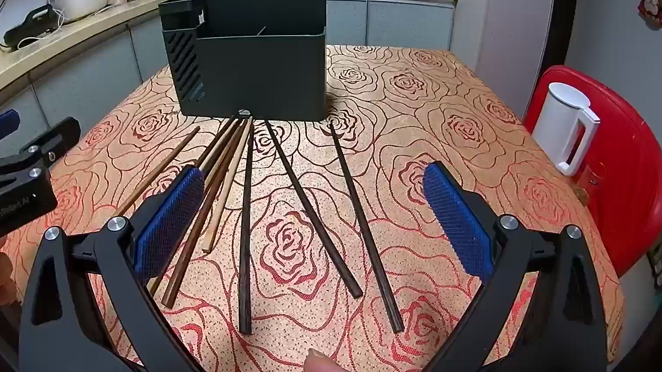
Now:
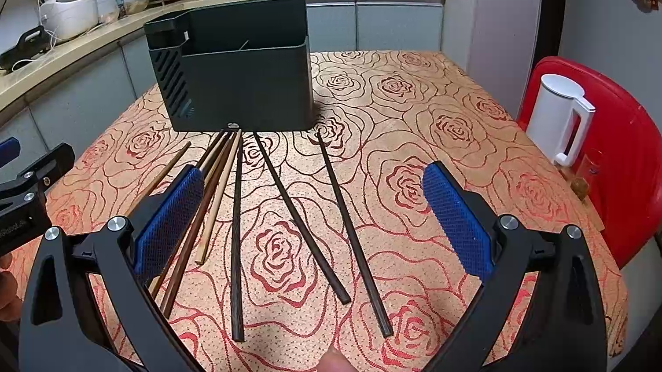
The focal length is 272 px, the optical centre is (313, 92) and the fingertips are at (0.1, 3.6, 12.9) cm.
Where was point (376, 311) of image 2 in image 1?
[387, 306]
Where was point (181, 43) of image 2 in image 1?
[196, 25]
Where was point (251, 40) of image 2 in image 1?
[268, 26]
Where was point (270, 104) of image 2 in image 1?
[284, 92]
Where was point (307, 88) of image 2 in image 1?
[323, 78]
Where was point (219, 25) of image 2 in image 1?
[236, 10]
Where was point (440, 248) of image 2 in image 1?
[449, 246]
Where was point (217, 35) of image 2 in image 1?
[233, 20]
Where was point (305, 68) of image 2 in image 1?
[323, 58]
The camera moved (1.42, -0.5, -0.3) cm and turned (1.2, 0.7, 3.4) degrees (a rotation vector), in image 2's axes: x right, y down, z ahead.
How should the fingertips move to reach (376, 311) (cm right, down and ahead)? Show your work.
Match in image 1: (387, 306)
Lens distortion: too large to triangulate
Depth ≈ 13.6 cm
Right of the camera ≈ 4.3 cm
Down from the camera ≈ 15.0 cm
Offset = (right, down, depth) − fingertips = (4.3, 15.0, 13.6) − (0.1, 3.6, 12.9) = (4.2, 11.4, 0.7) cm
Is that point where the fingertips would close? no
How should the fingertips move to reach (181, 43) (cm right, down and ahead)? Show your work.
Match in image 1: (196, 25)
Lens distortion: too large to triangulate
Depth ≈ 31.2 cm
Right of the camera ≈ -16.8 cm
Down from the camera ≈ -6.2 cm
Offset = (right, down, depth) − fingertips = (-16.8, -6.2, 31.2) − (0.1, 3.6, 12.9) = (-16.9, -9.8, 18.3) cm
Is that point where the fingertips would close? no
